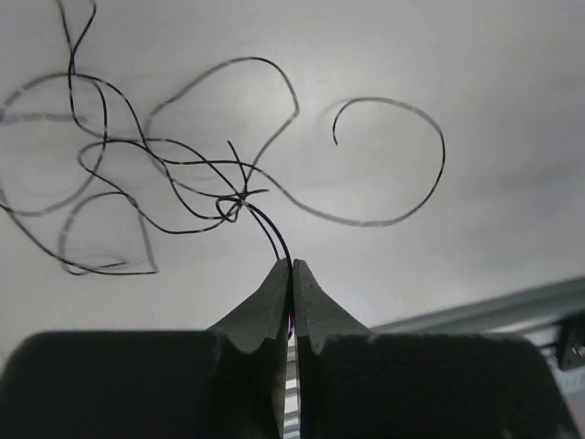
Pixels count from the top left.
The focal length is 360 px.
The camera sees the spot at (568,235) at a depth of 13.0 in.
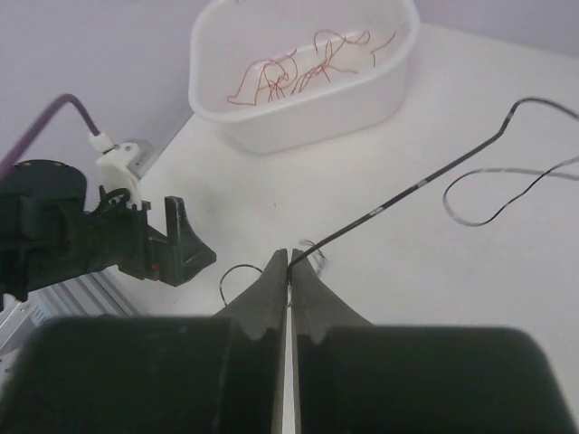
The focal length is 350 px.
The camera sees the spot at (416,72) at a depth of 24.2 in.
